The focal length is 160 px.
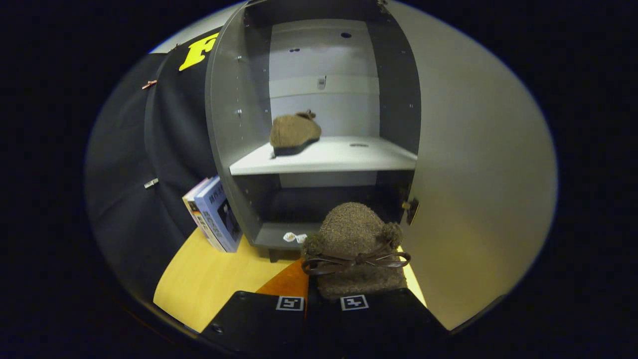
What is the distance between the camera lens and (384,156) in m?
0.285

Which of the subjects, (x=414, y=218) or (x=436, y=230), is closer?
(x=436, y=230)

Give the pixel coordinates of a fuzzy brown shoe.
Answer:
(355, 249)

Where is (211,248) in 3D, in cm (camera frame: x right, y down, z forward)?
(-38.6, 24.8, 43.0)

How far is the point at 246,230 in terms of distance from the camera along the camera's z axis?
0.308 metres

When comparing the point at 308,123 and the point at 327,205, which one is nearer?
the point at 308,123

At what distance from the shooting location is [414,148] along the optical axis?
0.928 feet

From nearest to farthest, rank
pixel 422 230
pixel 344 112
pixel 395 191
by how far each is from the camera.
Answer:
1. pixel 422 230
2. pixel 395 191
3. pixel 344 112

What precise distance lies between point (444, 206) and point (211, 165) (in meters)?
0.834

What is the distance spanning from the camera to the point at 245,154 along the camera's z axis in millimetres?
318

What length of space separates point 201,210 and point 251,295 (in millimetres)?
381

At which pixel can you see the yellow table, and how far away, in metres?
(209, 279), 0.309 metres

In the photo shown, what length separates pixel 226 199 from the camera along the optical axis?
1.417ft

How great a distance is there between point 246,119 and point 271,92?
7.83 inches

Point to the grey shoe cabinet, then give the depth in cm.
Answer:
[239, 124], 28.0 cm

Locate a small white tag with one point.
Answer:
(289, 237)

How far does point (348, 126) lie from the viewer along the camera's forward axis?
0.472 m

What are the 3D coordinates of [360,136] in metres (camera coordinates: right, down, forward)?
(0.112, -0.171, 0.467)

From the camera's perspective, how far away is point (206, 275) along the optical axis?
321 millimetres

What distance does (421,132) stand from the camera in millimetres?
228

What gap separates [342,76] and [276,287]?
55.4 centimetres
